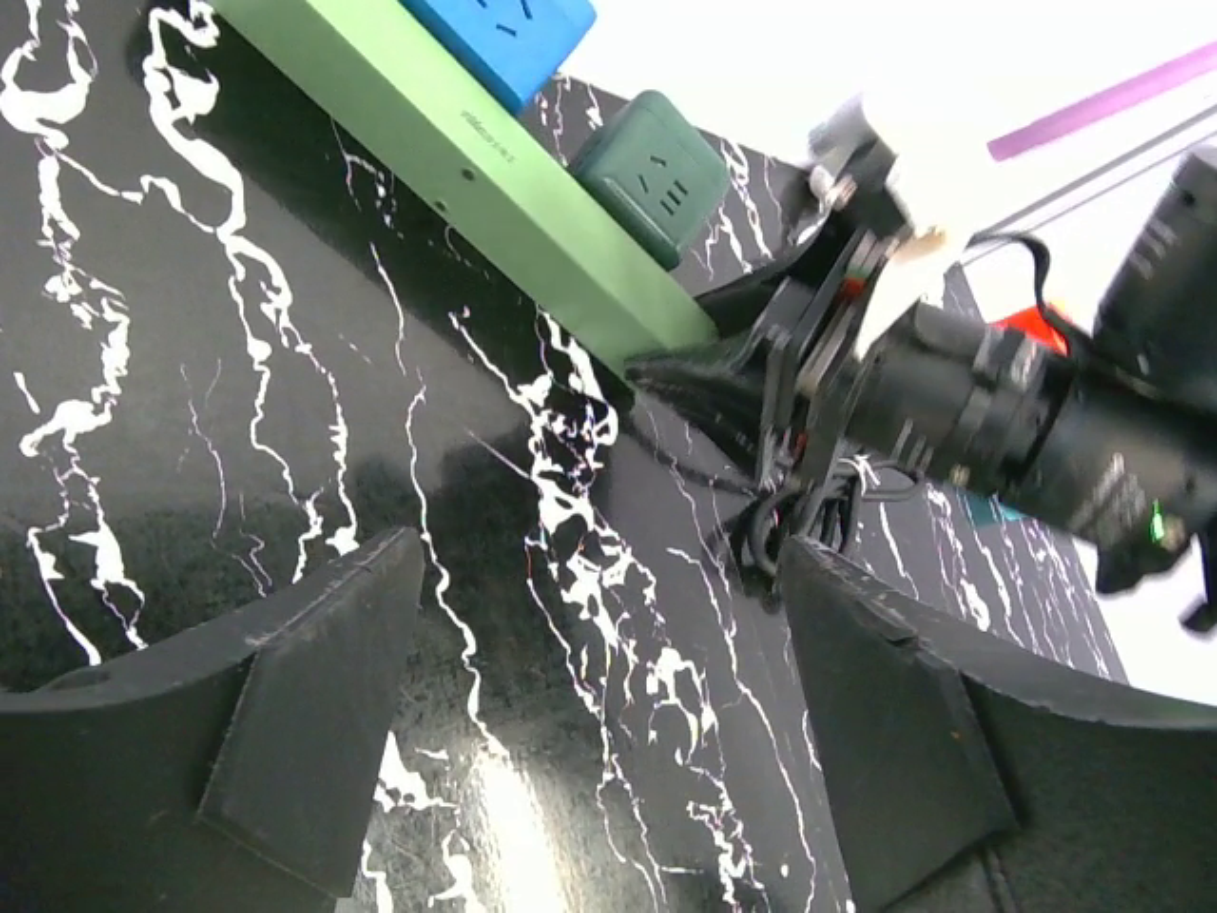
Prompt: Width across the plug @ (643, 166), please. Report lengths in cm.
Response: About 6 centimetres

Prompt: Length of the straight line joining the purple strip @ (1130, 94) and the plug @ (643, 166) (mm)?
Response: About 536 millimetres

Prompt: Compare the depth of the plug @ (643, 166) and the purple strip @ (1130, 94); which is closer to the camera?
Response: The plug

